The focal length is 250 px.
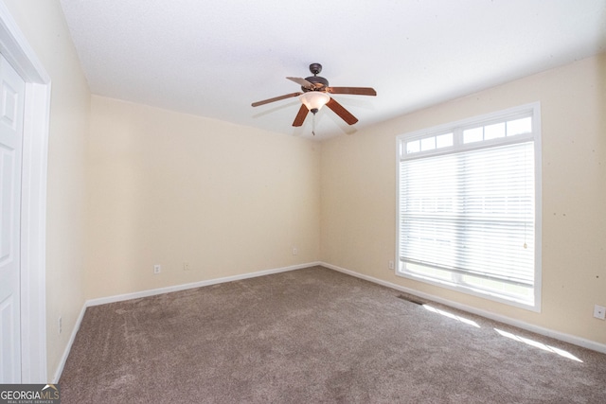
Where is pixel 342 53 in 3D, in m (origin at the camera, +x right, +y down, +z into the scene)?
(0.35, -1.33, 2.23)

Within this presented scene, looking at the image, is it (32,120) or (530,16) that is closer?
(32,120)

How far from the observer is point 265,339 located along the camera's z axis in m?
2.36

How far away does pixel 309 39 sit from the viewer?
2.04 m

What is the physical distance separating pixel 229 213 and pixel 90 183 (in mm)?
1814

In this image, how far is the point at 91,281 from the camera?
10.1 feet

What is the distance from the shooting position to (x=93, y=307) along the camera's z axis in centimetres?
302

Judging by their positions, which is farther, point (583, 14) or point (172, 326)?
point (172, 326)

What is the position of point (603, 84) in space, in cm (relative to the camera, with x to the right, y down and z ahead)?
(263, -103, 218)

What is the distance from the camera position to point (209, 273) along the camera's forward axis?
12.9 feet

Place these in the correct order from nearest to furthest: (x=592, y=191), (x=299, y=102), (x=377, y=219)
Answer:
1. (x=592, y=191)
2. (x=299, y=102)
3. (x=377, y=219)

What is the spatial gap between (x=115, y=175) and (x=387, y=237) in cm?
396

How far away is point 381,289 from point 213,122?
12.1 ft

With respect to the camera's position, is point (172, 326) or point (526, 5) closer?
point (526, 5)

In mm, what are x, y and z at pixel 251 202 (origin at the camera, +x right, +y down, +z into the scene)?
(-907, 17, 4383)

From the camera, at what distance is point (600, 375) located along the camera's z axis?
187cm

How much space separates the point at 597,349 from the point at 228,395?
311 cm

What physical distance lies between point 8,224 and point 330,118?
11.6 ft

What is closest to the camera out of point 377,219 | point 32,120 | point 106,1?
point 32,120

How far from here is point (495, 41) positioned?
205cm

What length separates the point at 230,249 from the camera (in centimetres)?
414

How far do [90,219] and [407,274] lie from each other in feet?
14.1

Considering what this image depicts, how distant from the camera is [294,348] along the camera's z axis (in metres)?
2.20
